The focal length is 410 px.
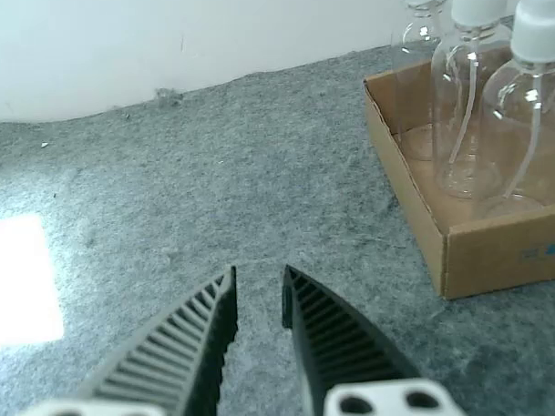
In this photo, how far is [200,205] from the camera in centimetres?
37.7

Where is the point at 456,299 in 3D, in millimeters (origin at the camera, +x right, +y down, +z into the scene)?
(105, 54, 241)

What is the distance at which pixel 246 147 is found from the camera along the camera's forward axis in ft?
1.383

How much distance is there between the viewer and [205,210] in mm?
370

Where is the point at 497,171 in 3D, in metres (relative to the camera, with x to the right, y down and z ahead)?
(0.124, -0.021, 0.231)

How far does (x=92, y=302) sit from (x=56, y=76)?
1.295ft

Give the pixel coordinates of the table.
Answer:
(173, 168)

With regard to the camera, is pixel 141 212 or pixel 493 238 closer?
pixel 493 238

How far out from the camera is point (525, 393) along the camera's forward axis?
19.8 cm

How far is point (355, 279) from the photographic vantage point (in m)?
0.271

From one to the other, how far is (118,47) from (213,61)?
12.5cm

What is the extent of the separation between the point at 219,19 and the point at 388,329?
0.411m

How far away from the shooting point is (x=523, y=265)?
0.215 meters

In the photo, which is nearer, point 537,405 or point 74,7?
point 537,405

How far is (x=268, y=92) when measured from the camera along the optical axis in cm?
49.3

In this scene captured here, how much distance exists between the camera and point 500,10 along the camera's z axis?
198 mm

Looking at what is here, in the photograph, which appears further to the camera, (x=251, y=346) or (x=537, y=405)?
(x=251, y=346)
